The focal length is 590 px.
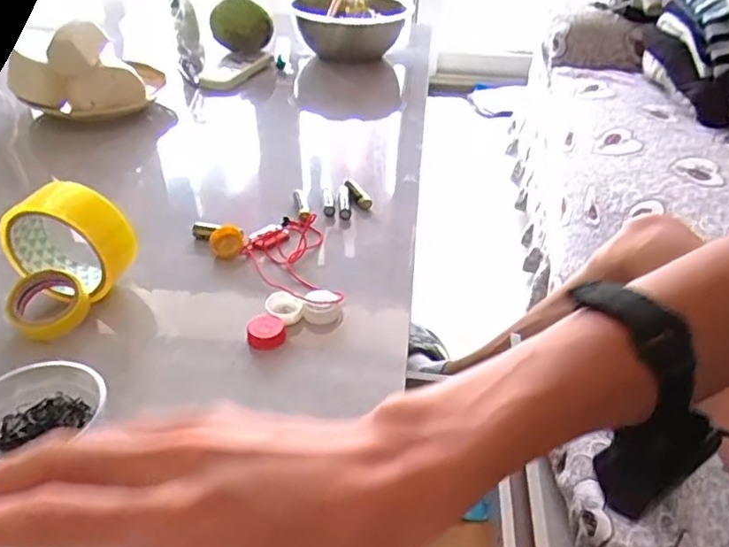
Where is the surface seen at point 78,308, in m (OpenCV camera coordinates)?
(-0.231, 0.028, 0.480)

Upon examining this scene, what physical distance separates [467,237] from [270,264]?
1370 millimetres

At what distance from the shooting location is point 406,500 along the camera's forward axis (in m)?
0.227

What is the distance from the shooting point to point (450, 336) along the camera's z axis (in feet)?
5.574

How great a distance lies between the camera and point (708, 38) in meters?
1.002

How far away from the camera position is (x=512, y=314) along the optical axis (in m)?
1.378

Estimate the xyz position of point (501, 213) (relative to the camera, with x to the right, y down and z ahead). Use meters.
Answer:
(0.383, -0.167, 1.646)

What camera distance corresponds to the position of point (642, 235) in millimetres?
600

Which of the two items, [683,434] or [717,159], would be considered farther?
[717,159]

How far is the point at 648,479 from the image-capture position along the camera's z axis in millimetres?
283

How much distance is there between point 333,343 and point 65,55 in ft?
1.716

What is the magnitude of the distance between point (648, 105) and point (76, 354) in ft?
3.418

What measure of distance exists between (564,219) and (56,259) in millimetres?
867

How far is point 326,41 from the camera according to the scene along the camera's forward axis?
3.265ft

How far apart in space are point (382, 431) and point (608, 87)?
3.752 ft

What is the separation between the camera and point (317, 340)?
0.489 m

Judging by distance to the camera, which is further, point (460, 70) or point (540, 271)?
point (460, 70)

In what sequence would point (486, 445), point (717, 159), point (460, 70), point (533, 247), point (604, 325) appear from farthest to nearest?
point (460, 70)
point (533, 247)
point (717, 159)
point (604, 325)
point (486, 445)

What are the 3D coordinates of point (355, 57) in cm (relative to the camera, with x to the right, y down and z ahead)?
(-1.6, -37.1, 102.1)

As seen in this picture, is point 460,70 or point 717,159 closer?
point 717,159

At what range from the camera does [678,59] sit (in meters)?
1.108

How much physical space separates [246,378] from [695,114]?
96.5 centimetres

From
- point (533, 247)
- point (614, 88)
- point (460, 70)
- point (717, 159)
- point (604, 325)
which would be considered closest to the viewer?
point (604, 325)
